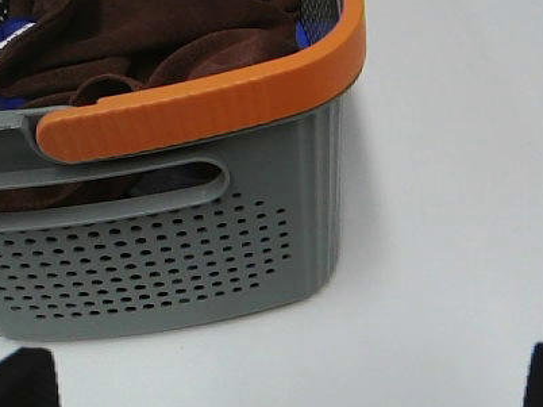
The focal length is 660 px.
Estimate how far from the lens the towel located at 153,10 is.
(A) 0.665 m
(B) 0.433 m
(B)
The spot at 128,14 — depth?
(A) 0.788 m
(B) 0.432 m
(B)
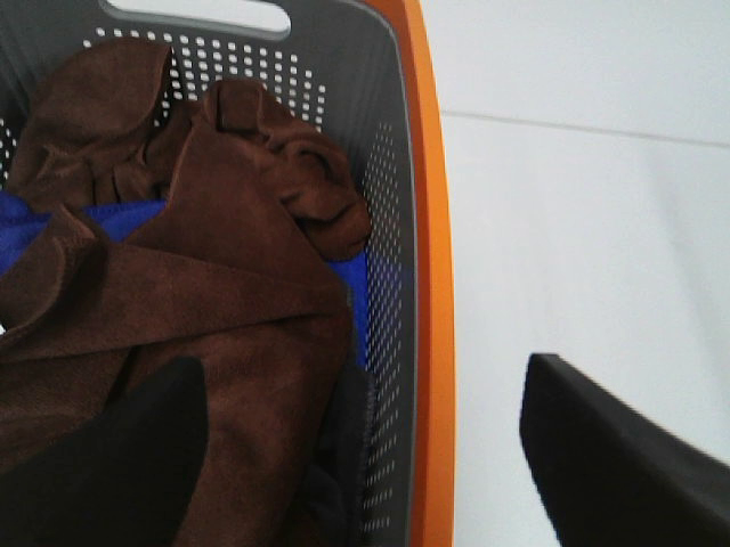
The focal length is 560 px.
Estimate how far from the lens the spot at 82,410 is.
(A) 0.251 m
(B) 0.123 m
(A)
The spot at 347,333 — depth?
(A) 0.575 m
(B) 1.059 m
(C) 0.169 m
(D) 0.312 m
(D)
